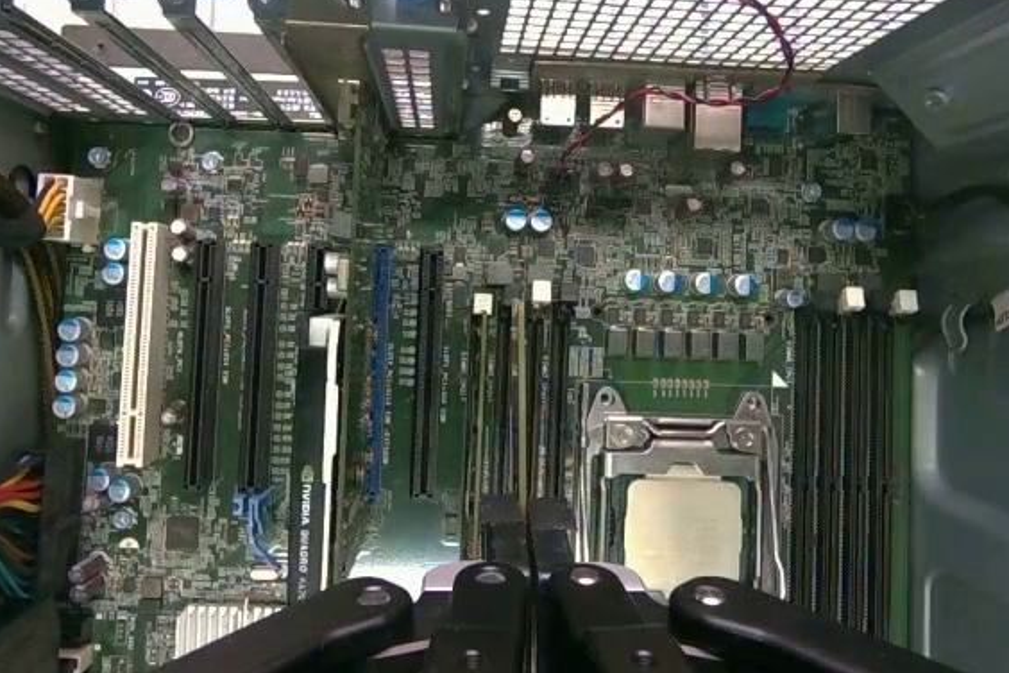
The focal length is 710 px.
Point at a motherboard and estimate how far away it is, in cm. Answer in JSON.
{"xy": [356, 335], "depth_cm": 20.2}
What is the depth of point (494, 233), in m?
0.268
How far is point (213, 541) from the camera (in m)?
0.257
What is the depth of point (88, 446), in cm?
25.3
